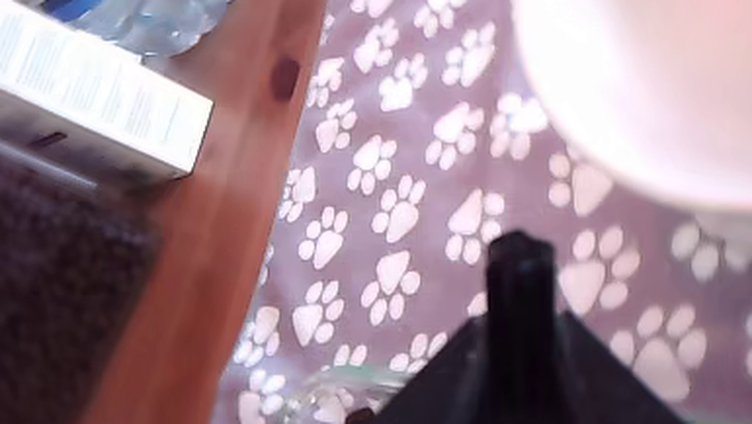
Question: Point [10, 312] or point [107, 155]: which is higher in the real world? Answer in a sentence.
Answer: It's point [10, 312].

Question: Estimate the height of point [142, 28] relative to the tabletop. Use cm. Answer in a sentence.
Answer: Its height is 3.8 cm.

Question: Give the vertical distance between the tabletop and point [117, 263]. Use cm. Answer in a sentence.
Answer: Its height is 2.0 cm.

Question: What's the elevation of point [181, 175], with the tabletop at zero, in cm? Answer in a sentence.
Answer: It's 0.0 cm up.

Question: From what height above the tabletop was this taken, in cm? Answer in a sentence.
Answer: It's 23.4 cm up.

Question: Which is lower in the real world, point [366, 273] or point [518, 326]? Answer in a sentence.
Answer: Point [366, 273] is lower.

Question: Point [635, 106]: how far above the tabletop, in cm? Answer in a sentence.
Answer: Its height is 6.1 cm.

